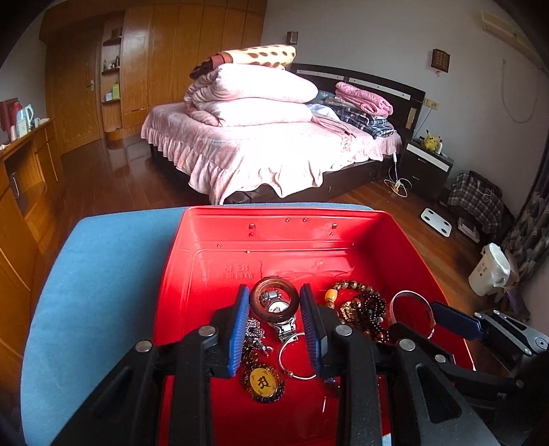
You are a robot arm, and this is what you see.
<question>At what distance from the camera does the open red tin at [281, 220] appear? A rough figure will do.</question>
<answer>24 cm</answer>
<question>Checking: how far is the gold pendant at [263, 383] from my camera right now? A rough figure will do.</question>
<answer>14 cm</answer>
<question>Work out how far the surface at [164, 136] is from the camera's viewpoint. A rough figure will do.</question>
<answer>130 cm</answer>
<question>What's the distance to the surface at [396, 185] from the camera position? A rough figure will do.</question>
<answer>171 cm</answer>
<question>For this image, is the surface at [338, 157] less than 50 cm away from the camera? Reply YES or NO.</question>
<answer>NO</answer>
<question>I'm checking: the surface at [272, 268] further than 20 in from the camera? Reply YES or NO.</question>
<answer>NO</answer>
